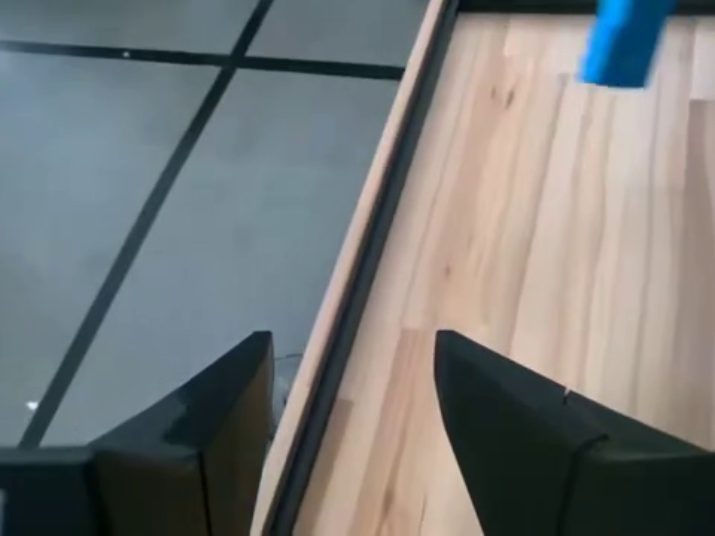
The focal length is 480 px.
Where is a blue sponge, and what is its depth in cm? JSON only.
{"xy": [618, 57], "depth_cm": 21.2}
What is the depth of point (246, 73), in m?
1.92
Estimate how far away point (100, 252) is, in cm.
168.1
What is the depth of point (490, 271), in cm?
44.2
